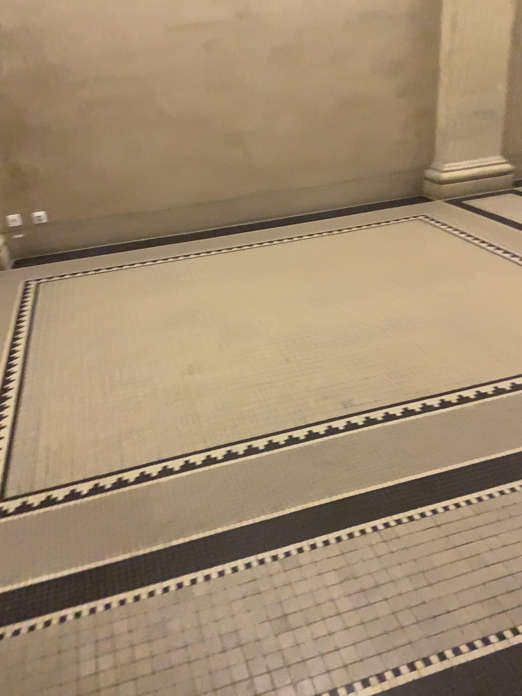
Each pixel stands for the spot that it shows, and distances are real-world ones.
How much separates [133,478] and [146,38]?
11.1 ft

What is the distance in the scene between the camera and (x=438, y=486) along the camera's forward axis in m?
1.86

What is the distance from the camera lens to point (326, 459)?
6.70ft

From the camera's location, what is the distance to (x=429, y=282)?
11.1 feet

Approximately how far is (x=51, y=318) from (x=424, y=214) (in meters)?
3.00

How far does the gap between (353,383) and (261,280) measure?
1378 mm

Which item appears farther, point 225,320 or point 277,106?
point 277,106

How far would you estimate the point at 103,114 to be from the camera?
166 inches

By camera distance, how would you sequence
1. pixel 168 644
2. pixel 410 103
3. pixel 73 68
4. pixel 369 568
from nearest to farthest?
pixel 168 644, pixel 369 568, pixel 73 68, pixel 410 103

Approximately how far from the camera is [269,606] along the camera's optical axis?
1.52m

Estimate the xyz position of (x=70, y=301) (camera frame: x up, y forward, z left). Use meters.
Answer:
(0.24, 3.57, 1.17)

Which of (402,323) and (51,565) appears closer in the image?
(51,565)

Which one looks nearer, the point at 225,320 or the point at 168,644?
the point at 168,644

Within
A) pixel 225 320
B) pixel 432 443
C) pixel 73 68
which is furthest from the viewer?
pixel 73 68

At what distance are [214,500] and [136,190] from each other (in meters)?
3.24

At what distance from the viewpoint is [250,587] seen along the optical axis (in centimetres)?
158

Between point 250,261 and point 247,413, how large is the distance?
1880 mm

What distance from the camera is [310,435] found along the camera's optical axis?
2.18 metres

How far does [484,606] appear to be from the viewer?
147 centimetres

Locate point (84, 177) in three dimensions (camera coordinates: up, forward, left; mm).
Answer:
(1244, 4375, 1334)

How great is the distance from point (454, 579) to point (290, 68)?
401 centimetres

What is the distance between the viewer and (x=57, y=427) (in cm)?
236

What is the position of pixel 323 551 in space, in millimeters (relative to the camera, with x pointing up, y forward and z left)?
(-613, 1669, -185)
